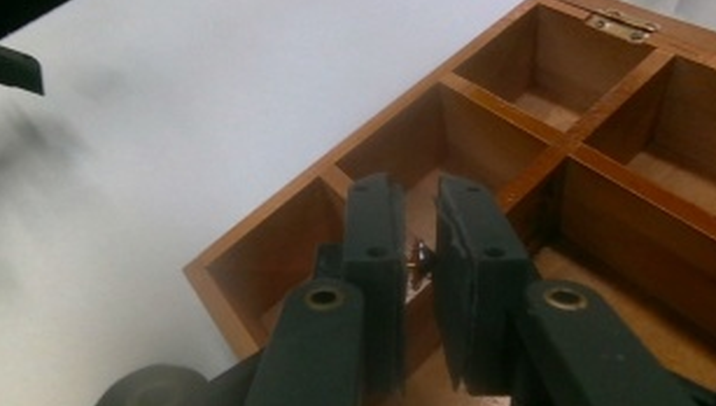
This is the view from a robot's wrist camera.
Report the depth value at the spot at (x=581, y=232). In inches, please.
7.6 inches
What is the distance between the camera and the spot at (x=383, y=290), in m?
0.078 metres
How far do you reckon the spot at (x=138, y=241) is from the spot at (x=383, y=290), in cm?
22.8 centimetres
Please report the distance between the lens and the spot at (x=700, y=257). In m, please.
0.150 metres
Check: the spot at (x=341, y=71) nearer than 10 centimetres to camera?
no
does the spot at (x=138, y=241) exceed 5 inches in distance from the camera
yes
